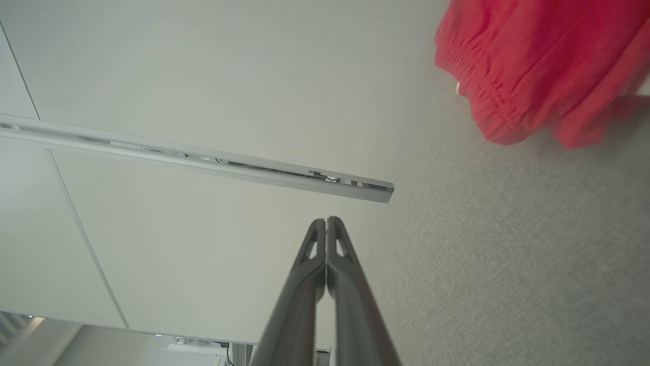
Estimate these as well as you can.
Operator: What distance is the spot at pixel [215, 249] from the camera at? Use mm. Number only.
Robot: 739
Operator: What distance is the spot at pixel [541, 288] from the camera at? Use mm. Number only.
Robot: 135
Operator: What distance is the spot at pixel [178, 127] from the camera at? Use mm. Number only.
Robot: 549
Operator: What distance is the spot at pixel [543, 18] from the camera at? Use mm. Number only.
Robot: 111
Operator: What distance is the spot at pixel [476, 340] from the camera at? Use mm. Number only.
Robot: 175
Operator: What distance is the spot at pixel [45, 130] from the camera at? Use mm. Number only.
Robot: 552
